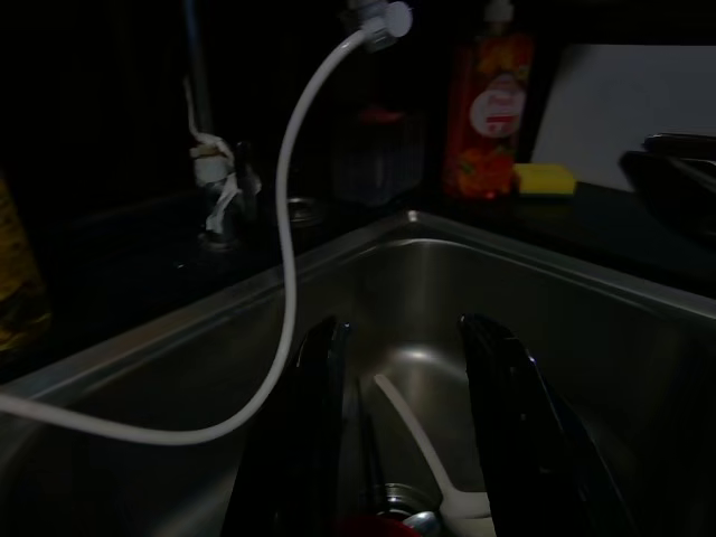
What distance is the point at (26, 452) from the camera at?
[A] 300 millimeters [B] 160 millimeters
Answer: A
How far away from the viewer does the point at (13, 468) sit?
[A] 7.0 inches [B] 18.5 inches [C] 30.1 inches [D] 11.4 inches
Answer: D
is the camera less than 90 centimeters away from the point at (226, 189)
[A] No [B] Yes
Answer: B
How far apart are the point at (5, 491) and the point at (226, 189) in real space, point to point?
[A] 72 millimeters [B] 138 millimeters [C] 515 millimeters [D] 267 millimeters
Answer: D
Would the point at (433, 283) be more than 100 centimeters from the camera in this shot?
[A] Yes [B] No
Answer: B
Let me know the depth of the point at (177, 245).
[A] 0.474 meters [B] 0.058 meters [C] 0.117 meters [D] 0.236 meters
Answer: A
